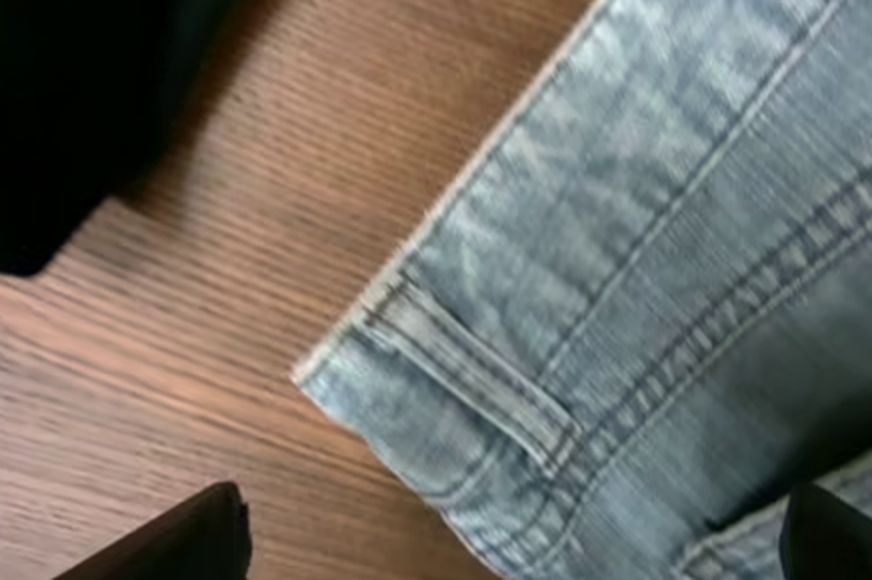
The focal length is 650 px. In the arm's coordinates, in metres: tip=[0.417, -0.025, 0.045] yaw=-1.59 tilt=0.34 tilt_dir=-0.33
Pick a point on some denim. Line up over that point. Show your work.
Denim: at (775, 269)
Going straight down, the gripper lands at: (495, 423)
Gap right in the picture ≈ 0.056 m
Gap up in the picture ≈ 0.033 m
Picture right, in the arm's axes = (cos(yaw), sin(yaw)) = (cos(-1.59), sin(-1.59)) = (-0.019, -1.000)
Picture up, in the arm's axes = (-sin(yaw), cos(yaw)) = (1.000, -0.019)
Move = gap right * picture right + gap up * picture up = 0.056 * (-0.019, -1.000) + 0.033 * (1.000, -0.019) = (0.032, -0.057) m
Goal = tip + move = (0.417, -0.025) + (0.032, -0.057) = (0.449, -0.082) m
Distance to move = sqrt(0.032^2 + (-0.057)^2) = 0.065 m
Lined up before moving (within 0.02 m)? 0.065 >= 0.02, so no
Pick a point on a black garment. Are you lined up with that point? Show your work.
Black garment: at (51, 23)
Going straight down, the gripper lands at: (495, 423)
Gap right in the picture ≈ -0.070 m
Gap up in the picture ≈ 0.074 m
Picture right, in the arm's axes = (cos(yaw), sin(yaw)) = (cos(-1.59), sin(-1.59)) = (-0.019, -1.000)
Picture up, in the arm's axes = (-sin(yaw), cos(yaw)) = (1.000, -0.019)
Move = gap right * picture right + gap up * picture up = -0.070 * (-0.019, -1.000) + 0.074 * (1.000, -0.019) = (0.075, 0.069) m
Goal = tip + move = (0.417, -0.025) + (0.075, 0.069) = (0.492, 0.044) m
Distance to move = sqrt(0.075^2 + 0.069^2) = 0.102 m
Lined up (within 0.02 m)? 0.102 >= 0.02, so no
